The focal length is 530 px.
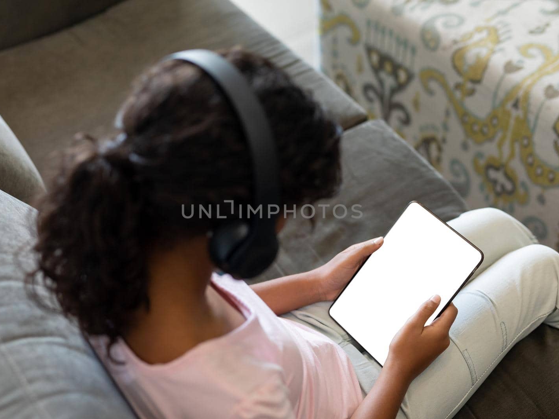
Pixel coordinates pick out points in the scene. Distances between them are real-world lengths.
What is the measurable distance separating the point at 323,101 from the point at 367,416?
2.69ft

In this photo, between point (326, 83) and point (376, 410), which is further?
point (326, 83)

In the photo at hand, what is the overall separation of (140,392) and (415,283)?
0.45 meters

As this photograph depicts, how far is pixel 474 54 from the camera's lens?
134cm

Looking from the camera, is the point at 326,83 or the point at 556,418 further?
the point at 326,83

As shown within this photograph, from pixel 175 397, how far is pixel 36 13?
4.46 ft

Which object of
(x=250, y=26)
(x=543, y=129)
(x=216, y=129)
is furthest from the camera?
(x=250, y=26)

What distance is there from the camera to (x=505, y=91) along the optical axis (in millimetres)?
1288

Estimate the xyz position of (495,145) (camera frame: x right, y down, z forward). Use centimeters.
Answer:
(55, -16, 137)

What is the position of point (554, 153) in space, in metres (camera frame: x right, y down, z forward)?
(0.63, -0.13, 1.23)

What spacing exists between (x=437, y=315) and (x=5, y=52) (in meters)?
1.39

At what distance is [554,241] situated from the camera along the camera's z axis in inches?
52.6

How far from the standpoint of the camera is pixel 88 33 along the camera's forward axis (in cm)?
154

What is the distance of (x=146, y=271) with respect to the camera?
53 centimetres

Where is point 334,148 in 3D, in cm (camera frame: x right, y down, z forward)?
(6, -6, 55)

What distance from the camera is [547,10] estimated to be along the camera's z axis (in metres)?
1.38

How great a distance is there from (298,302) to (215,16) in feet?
3.28

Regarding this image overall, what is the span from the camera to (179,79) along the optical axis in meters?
0.48

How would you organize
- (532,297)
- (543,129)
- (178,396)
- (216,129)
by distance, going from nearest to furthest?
(216,129), (178,396), (532,297), (543,129)

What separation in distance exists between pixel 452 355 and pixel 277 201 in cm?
45

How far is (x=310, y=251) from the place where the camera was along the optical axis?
106cm

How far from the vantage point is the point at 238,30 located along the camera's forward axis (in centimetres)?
151

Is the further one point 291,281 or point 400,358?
point 291,281
